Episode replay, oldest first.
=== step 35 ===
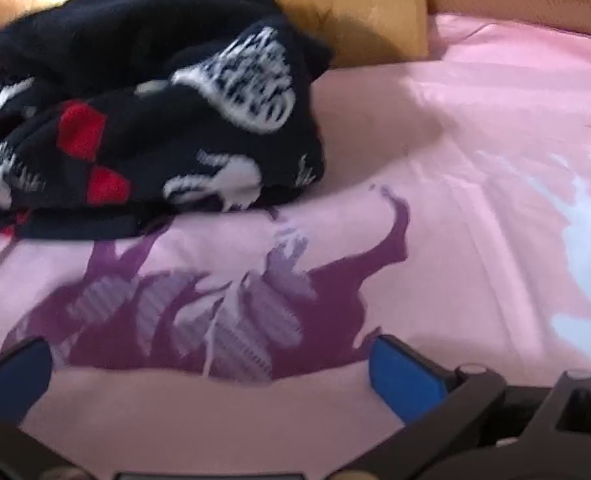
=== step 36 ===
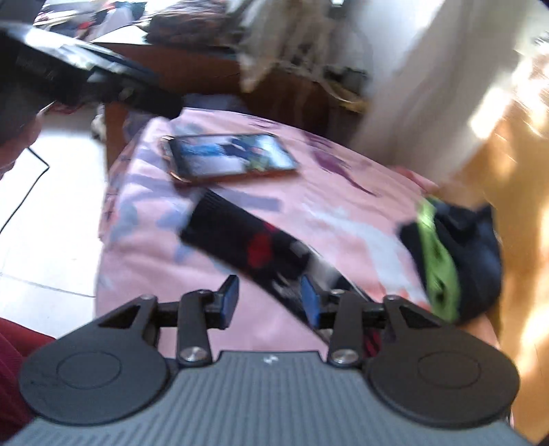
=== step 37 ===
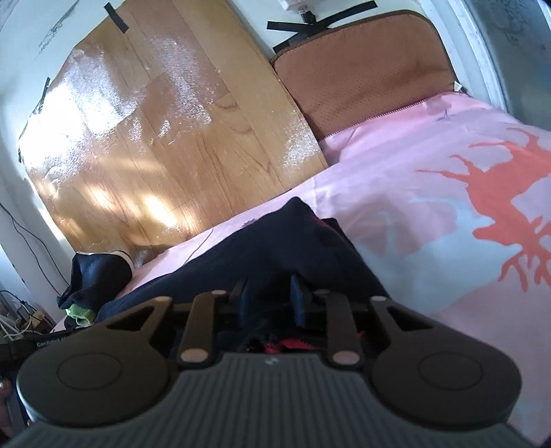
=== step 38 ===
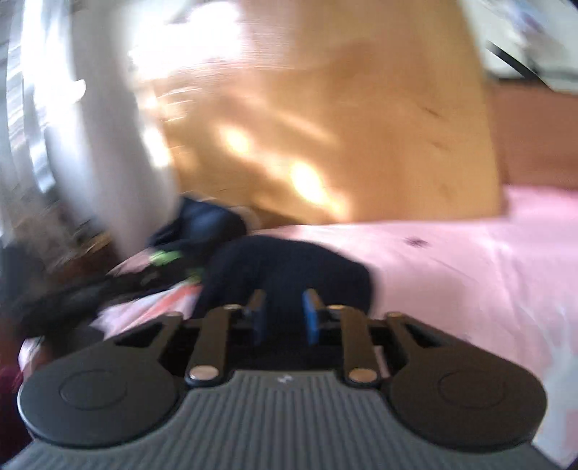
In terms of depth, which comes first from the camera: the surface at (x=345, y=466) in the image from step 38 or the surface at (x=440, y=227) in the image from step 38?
The surface at (x=345, y=466) in the image from step 38
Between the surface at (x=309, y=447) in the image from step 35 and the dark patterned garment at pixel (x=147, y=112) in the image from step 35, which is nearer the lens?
The surface at (x=309, y=447) in the image from step 35
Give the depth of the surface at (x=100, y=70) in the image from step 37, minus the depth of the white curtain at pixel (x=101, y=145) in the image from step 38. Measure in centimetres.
-23.8 centimeters
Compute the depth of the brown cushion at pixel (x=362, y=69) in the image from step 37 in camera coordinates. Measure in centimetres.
41.2 centimeters
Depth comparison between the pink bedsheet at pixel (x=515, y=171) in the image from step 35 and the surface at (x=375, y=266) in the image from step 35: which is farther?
The pink bedsheet at pixel (x=515, y=171) in the image from step 35
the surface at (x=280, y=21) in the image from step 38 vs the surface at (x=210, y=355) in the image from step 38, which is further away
The surface at (x=280, y=21) in the image from step 38
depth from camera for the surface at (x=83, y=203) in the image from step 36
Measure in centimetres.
93.9 centimeters
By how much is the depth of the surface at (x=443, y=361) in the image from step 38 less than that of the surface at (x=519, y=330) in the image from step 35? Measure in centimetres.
12.6 centimeters
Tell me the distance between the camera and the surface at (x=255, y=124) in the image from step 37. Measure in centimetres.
48.3 centimeters
